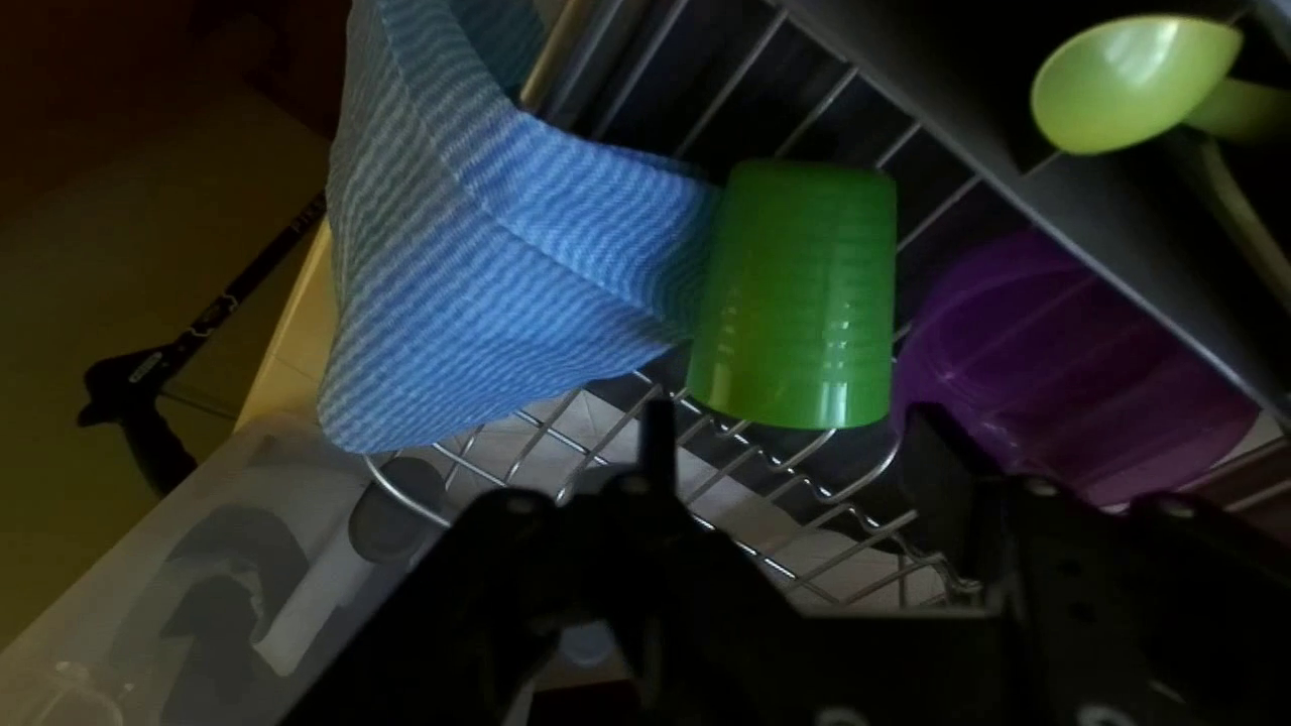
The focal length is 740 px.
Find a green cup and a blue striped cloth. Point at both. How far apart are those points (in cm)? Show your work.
Green cup: at (797, 298), depth: about 21.8 cm
Blue striped cloth: at (525, 231), depth: about 23.8 cm
Difference in the image plane: about 8.7 cm
Depth difference = 23.8 - 21.8 = 2.0 cm
Straight-line distance = sqrt(difference in the image plane^2 + depth difference^2) = sqrt(8.7^2 + 2.0^2) = 8.9 cm
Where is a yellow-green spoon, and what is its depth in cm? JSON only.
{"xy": [1135, 86], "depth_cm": 14.2}
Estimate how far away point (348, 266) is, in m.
0.292
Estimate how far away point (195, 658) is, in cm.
43.1
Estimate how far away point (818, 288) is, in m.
0.217
